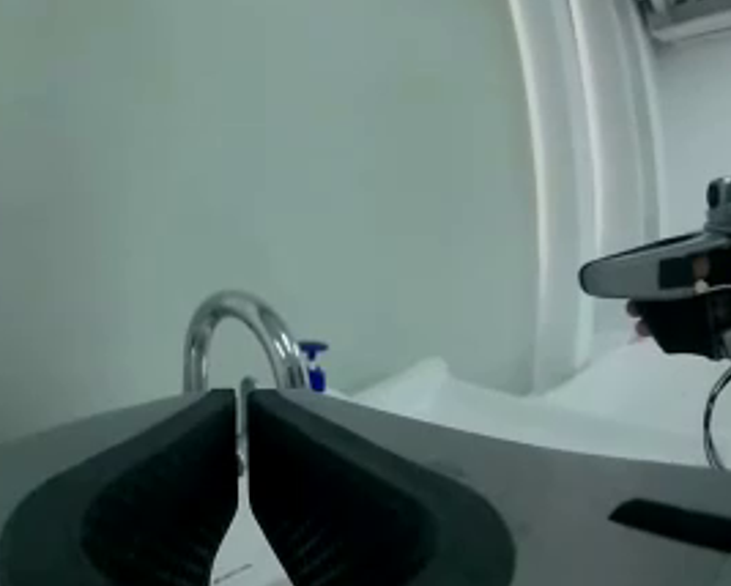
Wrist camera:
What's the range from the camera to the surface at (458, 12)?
103.6 centimetres
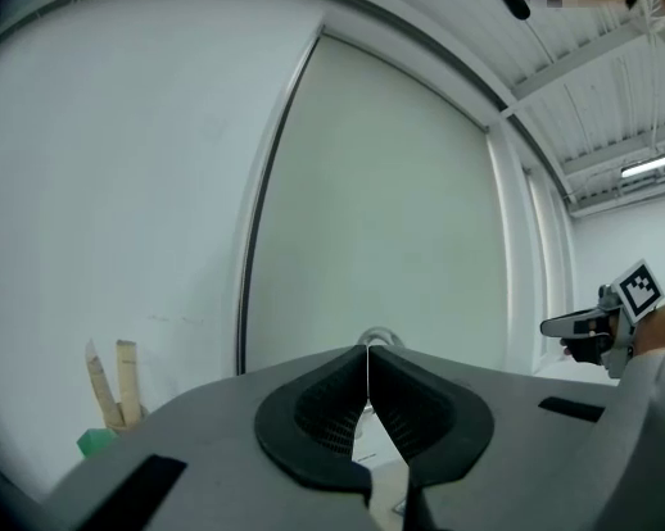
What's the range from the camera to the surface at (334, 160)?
63.6 centimetres
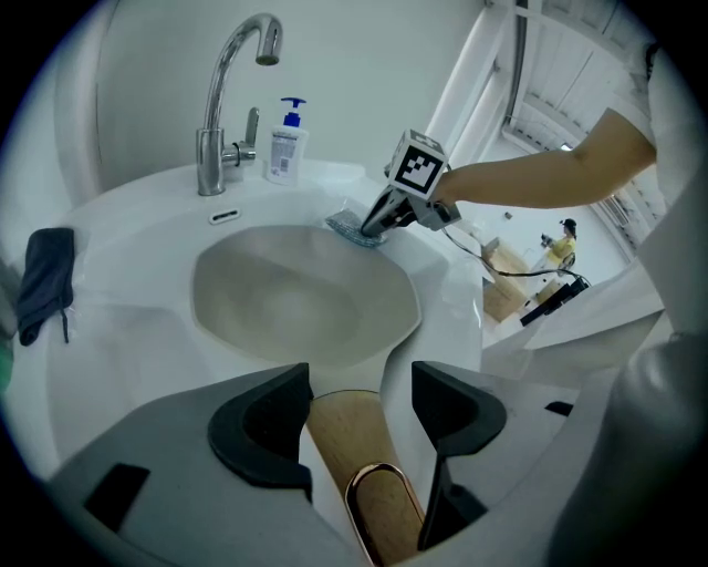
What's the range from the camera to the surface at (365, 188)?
49.7 centimetres
